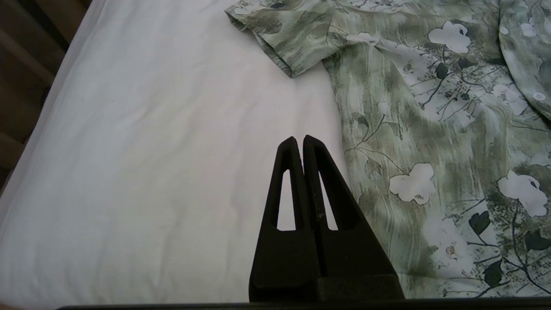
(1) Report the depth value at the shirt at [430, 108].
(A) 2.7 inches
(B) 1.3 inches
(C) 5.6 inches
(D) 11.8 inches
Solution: (D) 11.8 inches
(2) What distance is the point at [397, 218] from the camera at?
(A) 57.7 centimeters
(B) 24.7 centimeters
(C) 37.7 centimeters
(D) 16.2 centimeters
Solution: (B) 24.7 centimeters
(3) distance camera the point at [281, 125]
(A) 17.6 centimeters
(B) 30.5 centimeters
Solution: (B) 30.5 centimeters
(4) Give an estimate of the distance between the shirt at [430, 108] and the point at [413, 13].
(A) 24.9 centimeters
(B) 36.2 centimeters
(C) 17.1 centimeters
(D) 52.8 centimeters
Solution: (C) 17.1 centimeters
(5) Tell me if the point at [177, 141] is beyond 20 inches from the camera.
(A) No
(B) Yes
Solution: (A) No
